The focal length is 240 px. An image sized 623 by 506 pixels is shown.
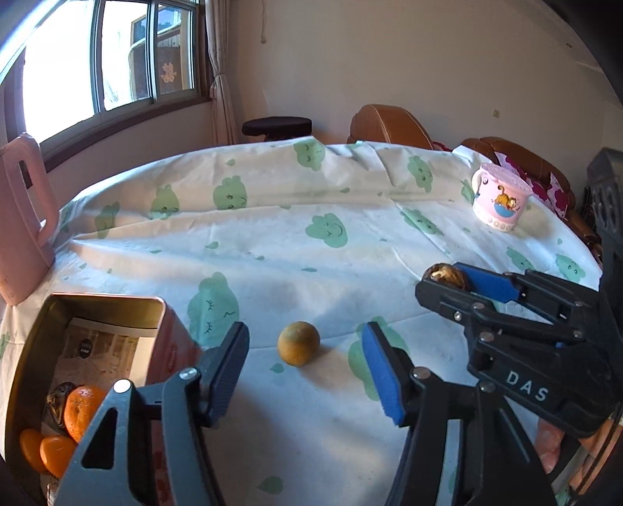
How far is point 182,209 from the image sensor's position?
10.75 inches

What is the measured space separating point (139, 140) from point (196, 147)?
26.11 inches

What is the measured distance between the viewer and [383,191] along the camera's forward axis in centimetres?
31.2

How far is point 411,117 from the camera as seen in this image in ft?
3.542

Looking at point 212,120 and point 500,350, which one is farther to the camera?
point 212,120

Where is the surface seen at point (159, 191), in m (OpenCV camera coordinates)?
(-0.194, -0.101, 0.265)

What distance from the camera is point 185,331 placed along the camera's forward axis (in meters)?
0.139

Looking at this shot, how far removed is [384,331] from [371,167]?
0.787 ft

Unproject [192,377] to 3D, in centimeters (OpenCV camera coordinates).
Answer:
(-4.0, 3.9, 7.1)

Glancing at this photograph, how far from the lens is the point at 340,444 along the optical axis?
107 mm

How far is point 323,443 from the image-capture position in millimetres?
108

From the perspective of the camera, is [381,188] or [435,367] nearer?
[435,367]

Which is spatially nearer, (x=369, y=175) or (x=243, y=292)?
(x=243, y=292)

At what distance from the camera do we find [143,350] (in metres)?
0.140

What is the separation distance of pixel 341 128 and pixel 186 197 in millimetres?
2238

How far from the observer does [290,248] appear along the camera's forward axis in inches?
9.11

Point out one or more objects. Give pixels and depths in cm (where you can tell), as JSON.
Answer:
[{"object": "yellow fruit", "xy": [299, 343], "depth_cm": 13.6}, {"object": "tin", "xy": [97, 308]}]

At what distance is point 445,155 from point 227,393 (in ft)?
1.549
